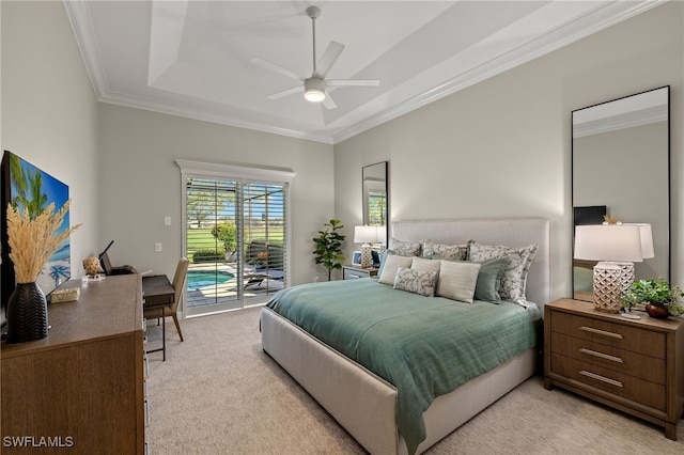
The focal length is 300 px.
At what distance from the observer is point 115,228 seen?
3.95m

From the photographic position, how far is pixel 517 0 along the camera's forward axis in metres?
2.35

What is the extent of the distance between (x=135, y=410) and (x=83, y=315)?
0.54 metres

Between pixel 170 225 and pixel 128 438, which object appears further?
pixel 170 225

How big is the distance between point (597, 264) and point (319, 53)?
3107 mm

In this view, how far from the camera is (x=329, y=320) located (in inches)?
89.8

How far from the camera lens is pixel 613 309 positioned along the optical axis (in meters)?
2.21

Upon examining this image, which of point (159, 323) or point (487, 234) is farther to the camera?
point (159, 323)

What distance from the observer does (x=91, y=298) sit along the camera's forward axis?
1681 millimetres

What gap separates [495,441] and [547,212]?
2022 mm

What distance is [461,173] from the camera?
3.61m

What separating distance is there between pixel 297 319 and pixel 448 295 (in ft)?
4.43

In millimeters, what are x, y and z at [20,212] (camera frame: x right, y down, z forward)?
(-1432, -69, 1359)

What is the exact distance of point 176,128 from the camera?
4.34m

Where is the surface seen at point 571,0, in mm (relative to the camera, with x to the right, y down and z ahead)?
(1753, -1736, 2330)

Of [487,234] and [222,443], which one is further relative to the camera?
[487,234]

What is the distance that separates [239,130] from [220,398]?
3.85 meters

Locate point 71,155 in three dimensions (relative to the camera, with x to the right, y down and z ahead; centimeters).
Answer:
(-218, -58, 245)

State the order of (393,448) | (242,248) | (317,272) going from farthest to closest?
(317,272) > (242,248) > (393,448)

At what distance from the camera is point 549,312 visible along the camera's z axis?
244 cm

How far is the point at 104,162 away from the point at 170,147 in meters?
0.80

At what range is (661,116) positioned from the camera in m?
2.22

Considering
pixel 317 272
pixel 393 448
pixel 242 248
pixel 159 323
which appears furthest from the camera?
pixel 317 272
